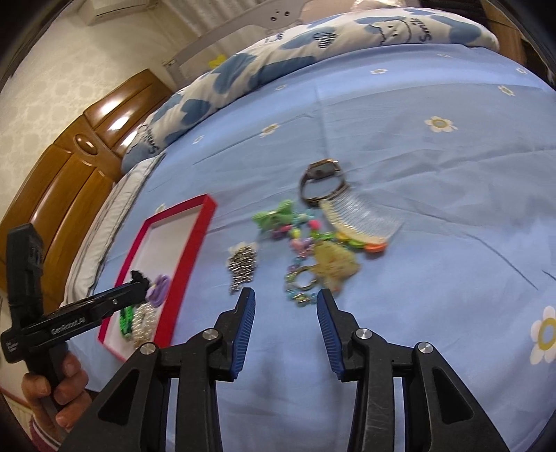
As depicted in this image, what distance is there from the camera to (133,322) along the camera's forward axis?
252 millimetres

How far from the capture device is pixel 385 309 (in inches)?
5.62

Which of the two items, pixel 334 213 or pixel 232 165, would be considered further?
pixel 232 165

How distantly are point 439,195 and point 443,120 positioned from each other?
165 millimetres

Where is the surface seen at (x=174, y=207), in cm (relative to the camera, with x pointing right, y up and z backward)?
(-20.8, 5.9, -37.0)

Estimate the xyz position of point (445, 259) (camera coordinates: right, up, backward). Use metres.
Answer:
(0.133, -0.017, -0.137)

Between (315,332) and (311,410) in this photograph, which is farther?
(315,332)

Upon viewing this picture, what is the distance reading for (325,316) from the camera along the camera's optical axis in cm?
10.0

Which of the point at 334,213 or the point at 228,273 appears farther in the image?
the point at 228,273

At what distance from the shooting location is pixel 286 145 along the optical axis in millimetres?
341

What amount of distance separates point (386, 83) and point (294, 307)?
47.5cm

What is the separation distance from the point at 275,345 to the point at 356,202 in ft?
0.527

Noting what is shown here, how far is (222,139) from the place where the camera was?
20.03 inches

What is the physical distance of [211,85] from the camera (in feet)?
2.185

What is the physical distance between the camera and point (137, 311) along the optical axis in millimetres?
261

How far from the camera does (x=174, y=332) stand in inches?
8.74

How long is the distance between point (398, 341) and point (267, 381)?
0.351 ft

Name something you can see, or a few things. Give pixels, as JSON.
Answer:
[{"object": "glossy brown wooden headboard", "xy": [70, 173]}]
